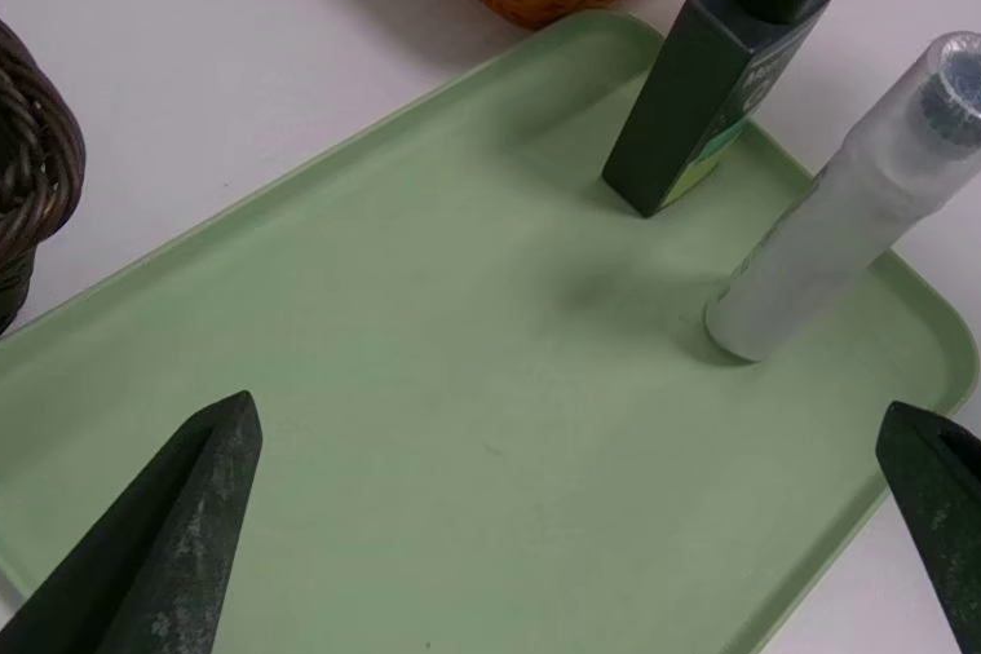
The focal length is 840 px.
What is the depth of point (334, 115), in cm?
37.8
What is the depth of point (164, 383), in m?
0.312
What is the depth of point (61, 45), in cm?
36.2
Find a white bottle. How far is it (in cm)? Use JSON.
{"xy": [953, 113], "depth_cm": 23.9}
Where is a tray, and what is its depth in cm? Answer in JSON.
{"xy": [562, 498], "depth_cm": 32.9}
